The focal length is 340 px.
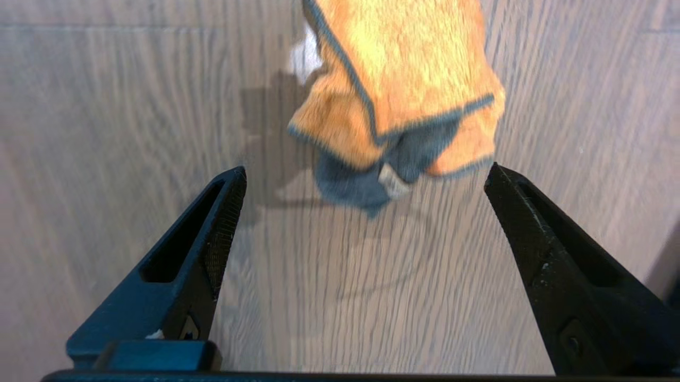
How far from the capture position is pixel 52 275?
0.834 feet

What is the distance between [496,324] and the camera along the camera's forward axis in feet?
1.07

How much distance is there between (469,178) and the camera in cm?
25.1

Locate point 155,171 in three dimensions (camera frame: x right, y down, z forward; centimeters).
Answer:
(-12.2, -1.2, 22.6)

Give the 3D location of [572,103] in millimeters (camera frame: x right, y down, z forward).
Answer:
(162, -60, 234)

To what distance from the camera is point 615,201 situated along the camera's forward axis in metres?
0.27

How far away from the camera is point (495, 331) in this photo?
0.33 meters

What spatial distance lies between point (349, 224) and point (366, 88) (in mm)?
113

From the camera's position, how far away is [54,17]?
0.600 ft

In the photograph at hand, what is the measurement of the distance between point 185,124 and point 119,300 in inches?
6.45

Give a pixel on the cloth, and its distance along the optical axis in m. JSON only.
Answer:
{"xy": [398, 90], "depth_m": 0.175}

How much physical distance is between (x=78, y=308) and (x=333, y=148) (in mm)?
247

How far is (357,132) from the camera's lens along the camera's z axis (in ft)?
0.65

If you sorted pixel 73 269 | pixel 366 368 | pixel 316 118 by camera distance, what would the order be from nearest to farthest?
pixel 316 118 < pixel 73 269 < pixel 366 368

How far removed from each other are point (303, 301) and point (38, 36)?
246mm

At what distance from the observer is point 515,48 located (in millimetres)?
213

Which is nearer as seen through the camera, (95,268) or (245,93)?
(245,93)

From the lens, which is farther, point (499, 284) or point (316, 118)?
point (499, 284)
